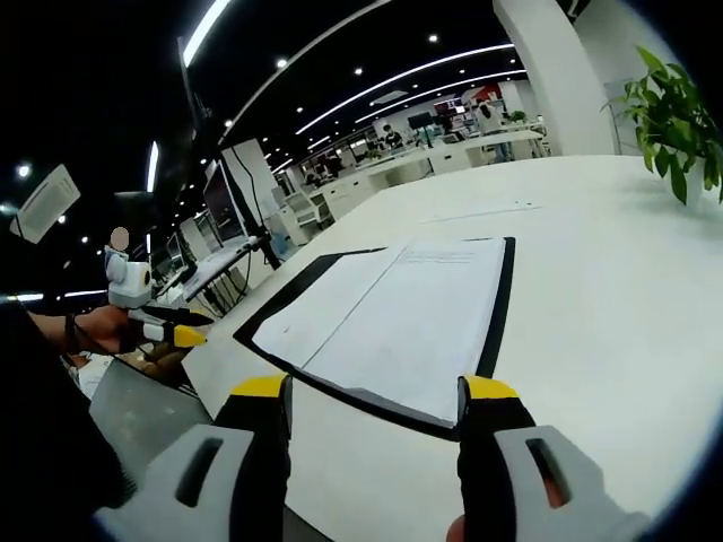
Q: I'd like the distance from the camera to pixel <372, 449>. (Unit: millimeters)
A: 161
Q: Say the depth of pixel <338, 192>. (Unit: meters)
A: 2.85
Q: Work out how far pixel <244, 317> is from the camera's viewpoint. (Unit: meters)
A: 0.50
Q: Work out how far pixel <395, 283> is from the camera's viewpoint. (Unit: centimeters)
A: 35
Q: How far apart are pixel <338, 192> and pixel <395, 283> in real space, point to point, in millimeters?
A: 2745
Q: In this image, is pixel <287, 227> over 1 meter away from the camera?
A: Yes
